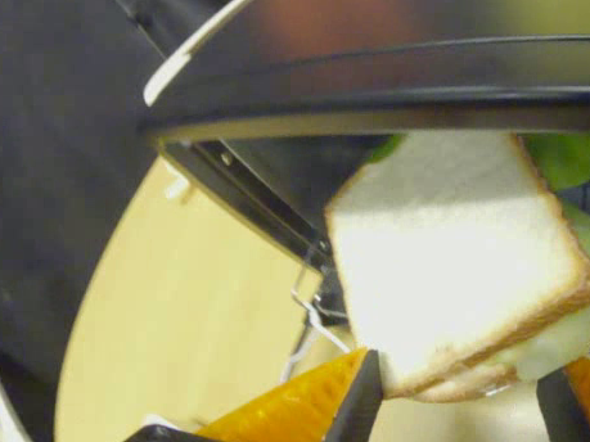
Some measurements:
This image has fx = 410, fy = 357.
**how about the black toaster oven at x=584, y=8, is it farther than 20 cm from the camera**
no

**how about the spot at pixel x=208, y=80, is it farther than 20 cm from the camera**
no

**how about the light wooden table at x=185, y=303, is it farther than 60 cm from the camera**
no

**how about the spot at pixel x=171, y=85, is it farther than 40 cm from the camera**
no

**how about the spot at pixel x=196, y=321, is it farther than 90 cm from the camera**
no

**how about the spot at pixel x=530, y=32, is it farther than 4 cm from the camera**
yes

